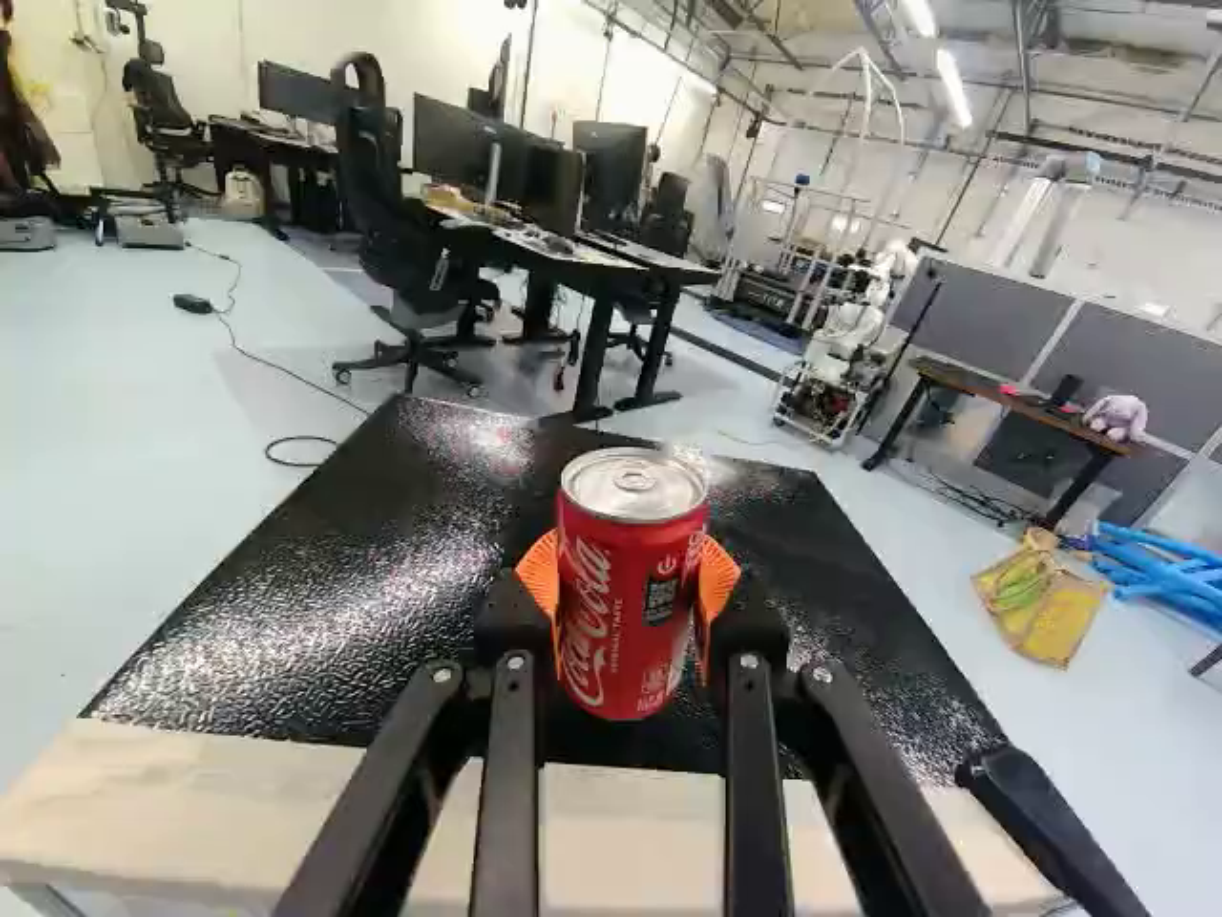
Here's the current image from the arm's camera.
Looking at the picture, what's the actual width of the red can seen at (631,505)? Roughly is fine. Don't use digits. two inches
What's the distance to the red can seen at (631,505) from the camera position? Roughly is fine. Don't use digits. six inches
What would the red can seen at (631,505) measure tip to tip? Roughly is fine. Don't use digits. four inches
